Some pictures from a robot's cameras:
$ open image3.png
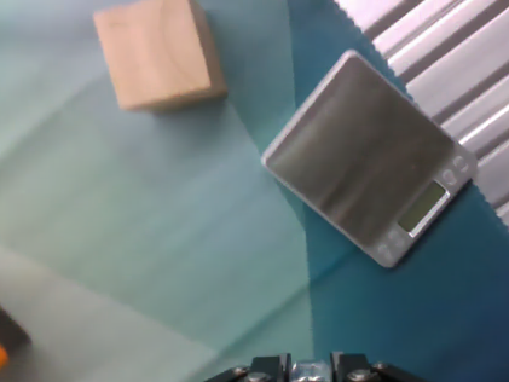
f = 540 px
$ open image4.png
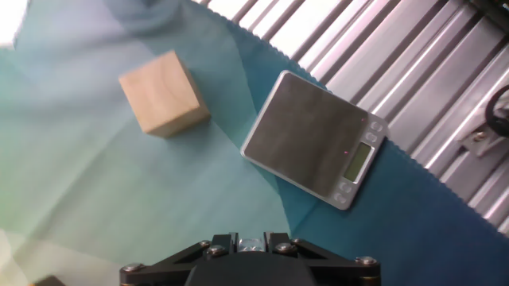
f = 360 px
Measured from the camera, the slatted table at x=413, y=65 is 39 cm away.
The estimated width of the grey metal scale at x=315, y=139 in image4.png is 13 cm.
